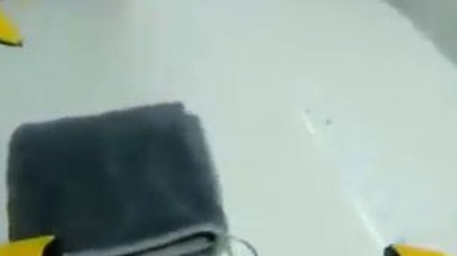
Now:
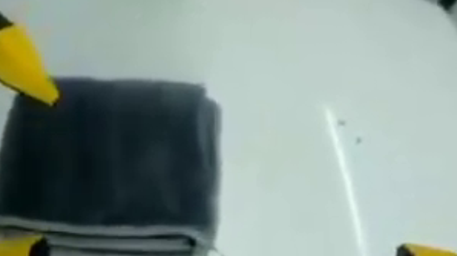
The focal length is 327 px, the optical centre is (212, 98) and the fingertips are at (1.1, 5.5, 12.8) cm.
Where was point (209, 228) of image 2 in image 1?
[222, 222]
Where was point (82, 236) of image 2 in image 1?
out of view
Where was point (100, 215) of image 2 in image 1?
[118, 234]
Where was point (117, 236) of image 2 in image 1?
[139, 252]
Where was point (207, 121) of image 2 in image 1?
[193, 131]
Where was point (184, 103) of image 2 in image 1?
[167, 119]
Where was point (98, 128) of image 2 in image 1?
[96, 155]
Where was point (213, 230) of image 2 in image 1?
[226, 225]
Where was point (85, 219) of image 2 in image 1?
[105, 242]
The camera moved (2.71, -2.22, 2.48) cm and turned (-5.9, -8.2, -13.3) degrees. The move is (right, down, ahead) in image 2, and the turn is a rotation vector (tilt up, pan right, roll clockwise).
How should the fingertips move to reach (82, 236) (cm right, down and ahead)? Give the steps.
Match in image 1: out of view, so can't triangulate
Depth ≈ 21.9 cm
Right of the camera ≈ -9.9 cm
Down from the camera ≈ 10.6 cm
Offset = (right, down, depth) - fingertips = (-9.9, 10.6, 21.9) - (1.1, 5.5, 12.8) = (-11.0, 5.1, 9.1) cm
Between the fingers? no
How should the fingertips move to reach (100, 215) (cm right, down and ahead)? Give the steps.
Match in image 1: (118, 234)
Lens distortion: noticeable, but triangulation still works here
Corrected for the turn = (118, 234) rotated by (5.9, 8.2, 13.3) degrees = (146, 174)
Parallax in x = 146 - 100 = 46 px
Pixels from centre = 146 - 212 = -66 px
Depth = (focal length * move right - pixels from centre * move ahead) / parallax = (327 * 2.71 - (-66) * 2.48) / 46 = (886.17 - (-163.68)) / 46 = 1049.85 / 46 = 22.8 cm
Right of the camera ≈ -8.5 cm
Down from the camera ≈ 8.9 cm
Offset = (right, down, depth) - fingertips = (-8.5, 8.9, 22.8) - (1.1, 5.5, 12.8) = (-9.6, 3.4, 10.0) cm
Between the fingers? no
